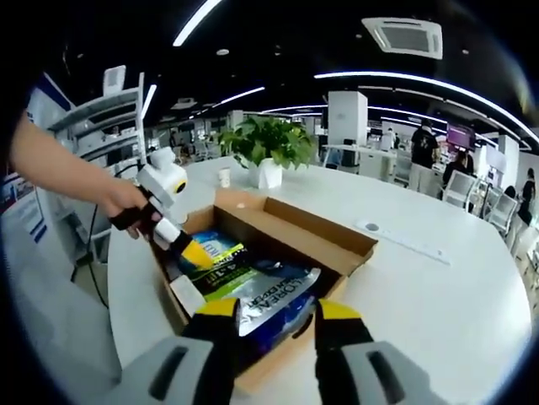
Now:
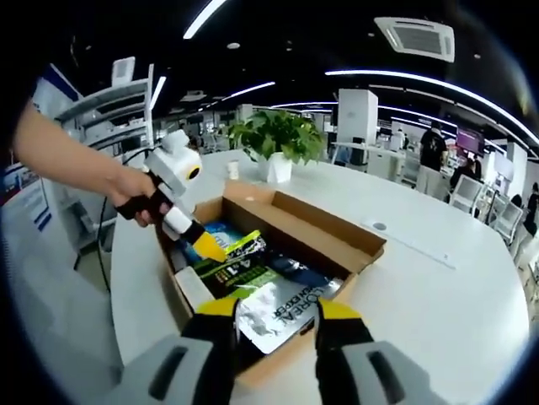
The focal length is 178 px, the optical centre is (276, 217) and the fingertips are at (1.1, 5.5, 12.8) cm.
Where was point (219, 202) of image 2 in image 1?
[210, 210]
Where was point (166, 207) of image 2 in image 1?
[158, 216]
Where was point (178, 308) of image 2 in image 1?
[173, 316]
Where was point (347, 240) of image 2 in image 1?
[338, 243]
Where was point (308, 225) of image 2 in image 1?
[299, 229]
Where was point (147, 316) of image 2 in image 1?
[144, 324]
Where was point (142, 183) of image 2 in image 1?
[134, 196]
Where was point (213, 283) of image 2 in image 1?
[206, 290]
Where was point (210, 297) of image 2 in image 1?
[203, 303]
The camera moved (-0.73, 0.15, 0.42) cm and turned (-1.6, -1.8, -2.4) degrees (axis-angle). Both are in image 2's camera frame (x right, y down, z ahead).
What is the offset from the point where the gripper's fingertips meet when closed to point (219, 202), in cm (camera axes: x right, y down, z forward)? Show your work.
In image 1: (210, 210)
Lens distortion: small
Without the rotation = (210, 210) rotated by (1.6, 1.8, 2.4) degrees = (217, 203)
Disparity in x = 217 − 219 = -2 px, too small to triangulate
Depth ≈ 34.7 cm
Right of the camera ≈ -11.7 cm
Down from the camera ≈ -3.1 cm
Offset = (right, down, depth) − fingertips = (-11.7, -3.1, 34.7) − (1.1, 5.5, 12.8) = (-12.8, -8.6, 21.9) cm
Between the fingers? no
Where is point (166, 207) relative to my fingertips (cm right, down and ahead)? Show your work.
In image 1: (158, 216)
Lens distortion: too large to triangulate
Depth ≈ 19.3 cm
Right of the camera ≈ -14.0 cm
Down from the camera ≈ -1.2 cm
Offset = (right, down, depth) − fingertips = (-14.0, -1.2, 19.3) − (1.1, 5.5, 12.8) = (-15.1, -6.7, 6.5) cm
Between the fingers? no
